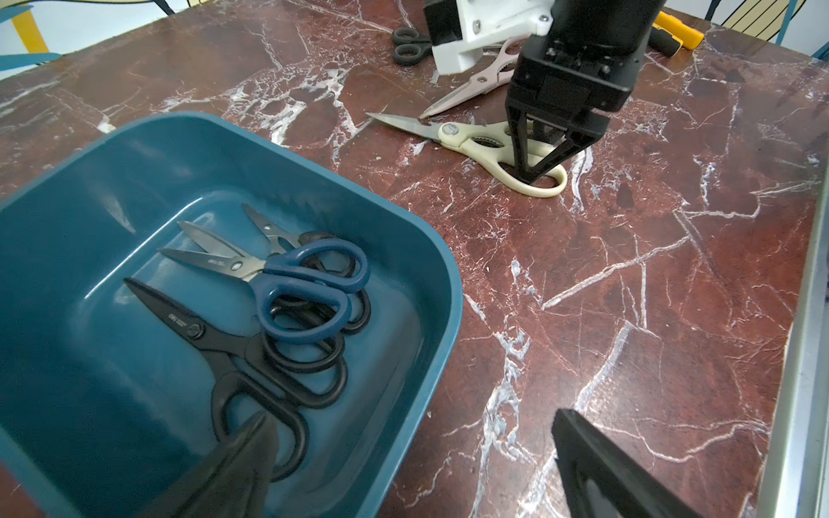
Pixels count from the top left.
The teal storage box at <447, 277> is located 65 mm from the end effector's fingertips.
